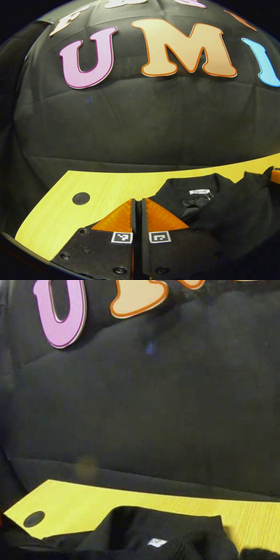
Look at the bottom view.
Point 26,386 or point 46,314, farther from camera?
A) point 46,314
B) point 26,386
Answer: B)
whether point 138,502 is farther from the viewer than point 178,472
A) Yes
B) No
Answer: B)
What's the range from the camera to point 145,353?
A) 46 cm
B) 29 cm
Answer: A)
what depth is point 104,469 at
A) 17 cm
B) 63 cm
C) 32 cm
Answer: B)
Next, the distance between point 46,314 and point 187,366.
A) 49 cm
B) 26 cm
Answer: A)
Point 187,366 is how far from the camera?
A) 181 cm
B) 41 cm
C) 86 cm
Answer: B)
